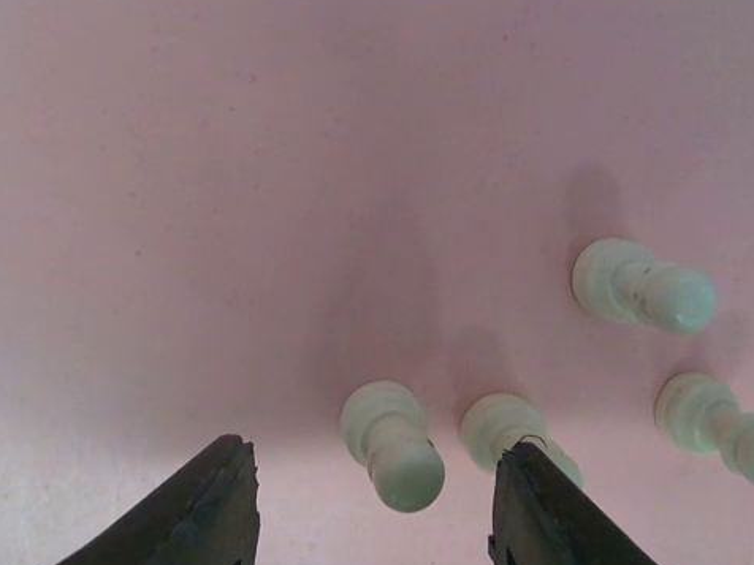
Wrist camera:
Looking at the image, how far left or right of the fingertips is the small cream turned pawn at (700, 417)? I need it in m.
0.062 meters right, approximately.
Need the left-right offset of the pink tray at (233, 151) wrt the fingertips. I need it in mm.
About 27 millimeters left, I think.
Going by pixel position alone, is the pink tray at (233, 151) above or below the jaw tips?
The pink tray at (233, 151) appears above the jaw tips in the image.
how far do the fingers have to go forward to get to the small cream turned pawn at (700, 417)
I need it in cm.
2.6 centimeters in the pointing direction.
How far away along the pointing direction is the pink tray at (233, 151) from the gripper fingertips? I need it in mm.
Around 35 millimeters forward.
